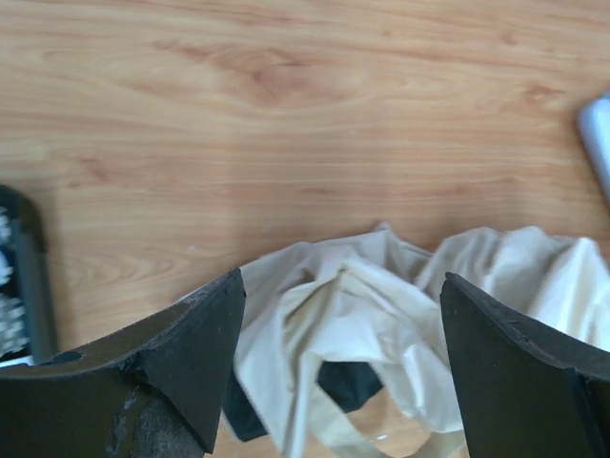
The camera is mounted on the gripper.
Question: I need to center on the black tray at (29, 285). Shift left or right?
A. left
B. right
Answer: A.

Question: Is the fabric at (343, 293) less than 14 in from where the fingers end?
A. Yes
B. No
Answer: A.

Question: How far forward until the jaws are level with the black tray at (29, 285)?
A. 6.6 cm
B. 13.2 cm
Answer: A.

